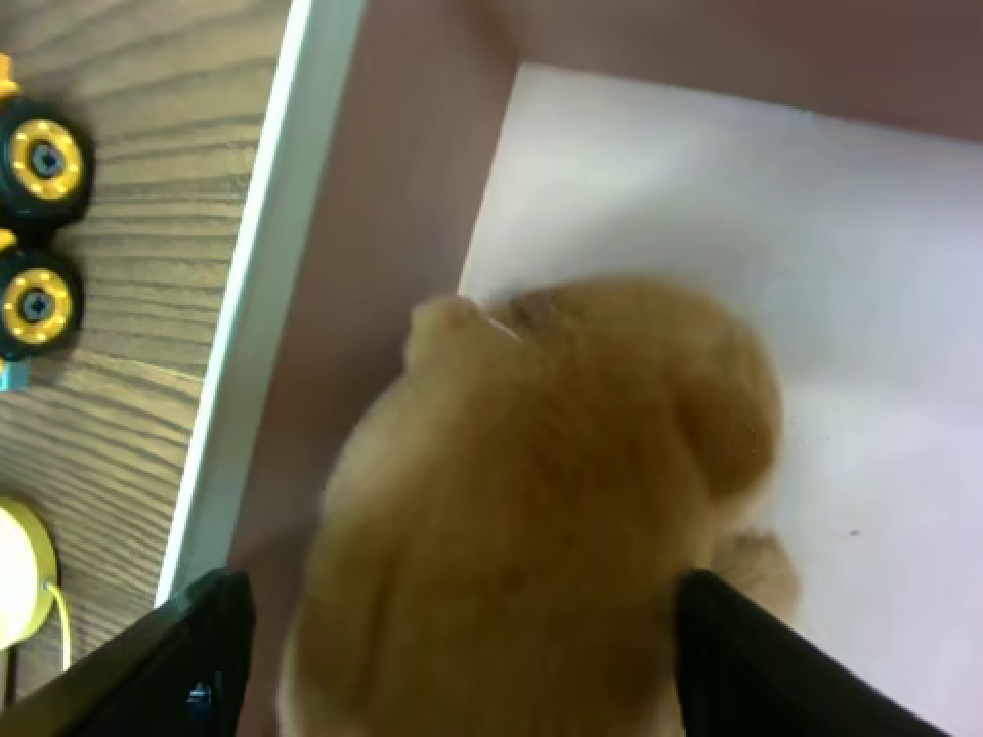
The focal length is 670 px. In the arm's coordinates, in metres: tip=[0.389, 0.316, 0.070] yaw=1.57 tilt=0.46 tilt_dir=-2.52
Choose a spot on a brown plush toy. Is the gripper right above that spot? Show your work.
Brown plush toy: pixel (560, 492)
Spot straight below the gripper: (449, 609)
Gap right in the image ~ 0.015 m
Gap up in the image ~ 0.017 m
Image right, in the arm's axes = (cos(yaw), sin(yaw)) = (cos(1.57), sin(1.57)) = (0.001, 1.000)
Image up, in the arm's axes = (-sin(yaw), cos(yaw)) = (-1.000, 0.001)
Move = gap right * image right + gap up * image up = 0.015 * (0.001, 1.000) + 0.017 * (-1.000, 0.001) = (-0.017, 0.015) m
Goal = tip + move = (0.389, 0.316) + (-0.017, 0.015) = (0.372, 0.331) m
Distance to move = sqrt((-0.017)**2 + 0.015**2) = 0.023 m
Lined up (within 0.02 m)? 0.023 >= 0.02, so no
